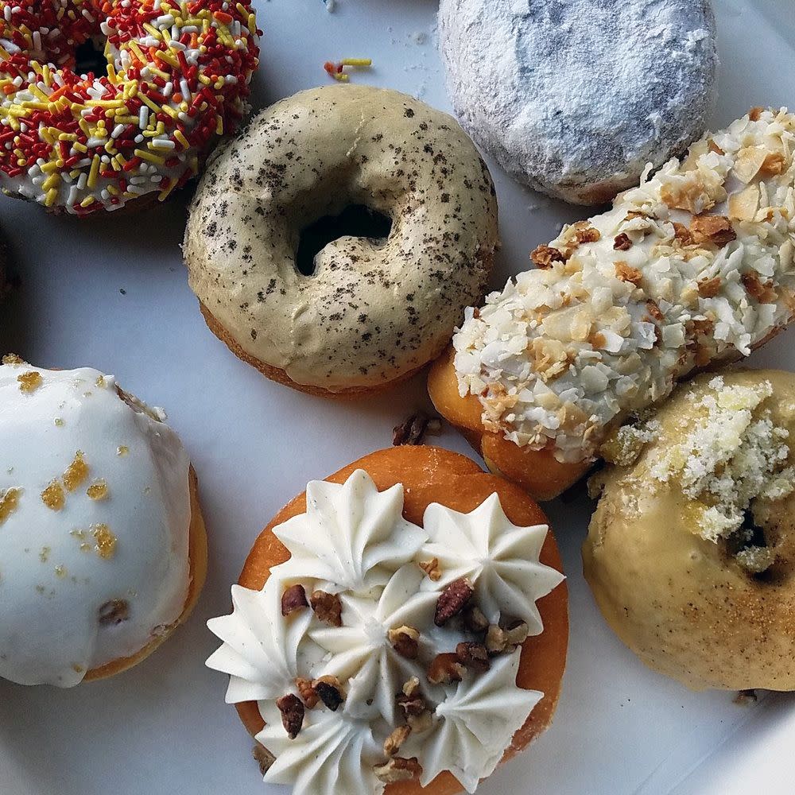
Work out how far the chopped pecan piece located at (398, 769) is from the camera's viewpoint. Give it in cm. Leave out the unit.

34.3

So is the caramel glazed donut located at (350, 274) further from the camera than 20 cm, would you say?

Yes

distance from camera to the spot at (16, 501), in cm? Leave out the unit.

35.1

